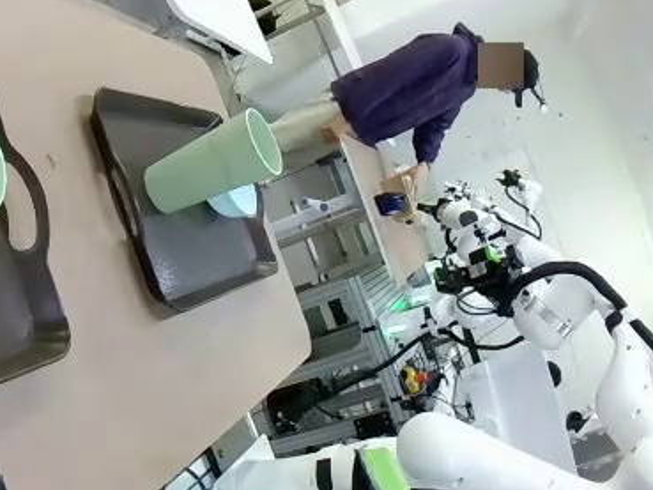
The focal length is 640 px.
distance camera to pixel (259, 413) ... 2.61 m
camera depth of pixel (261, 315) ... 0.99 m
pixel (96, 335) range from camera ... 0.60 m
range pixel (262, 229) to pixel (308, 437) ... 1.62 m
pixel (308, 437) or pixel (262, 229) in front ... Pixel (262, 229)
